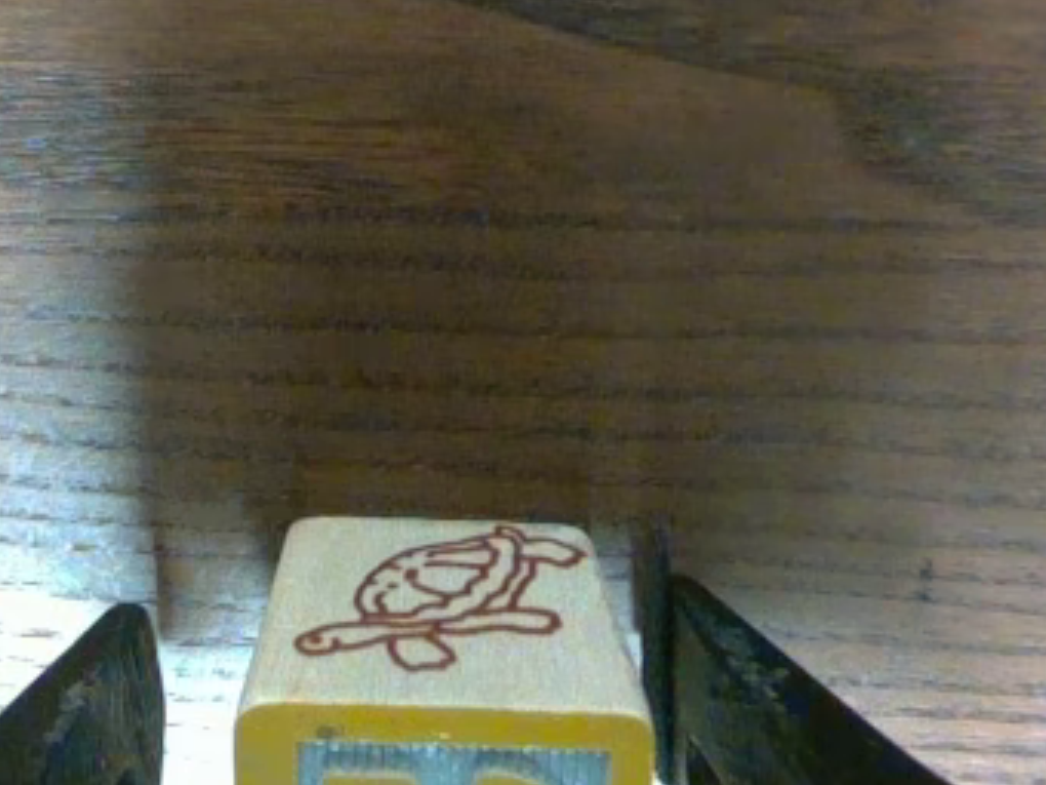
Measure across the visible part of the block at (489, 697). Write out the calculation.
Real size ≈ 2.9 cm
Endpoints: (244, 697), (641, 697)
Size in pixels = 641 − 244 = 397 px
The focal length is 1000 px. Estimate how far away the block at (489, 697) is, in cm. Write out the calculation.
Depth = focal length × real size ÷ size in pixels = 1000 × 2.9 ÷ 397 = 7.3 cm
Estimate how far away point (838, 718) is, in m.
0.067
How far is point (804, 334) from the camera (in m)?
0.093
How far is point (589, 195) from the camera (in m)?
0.091
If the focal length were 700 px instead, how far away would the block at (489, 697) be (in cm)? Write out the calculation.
Depth = focal length × real size ÷ size in pixels = 700 × 2.9 ÷ 397 = 5.1 cm
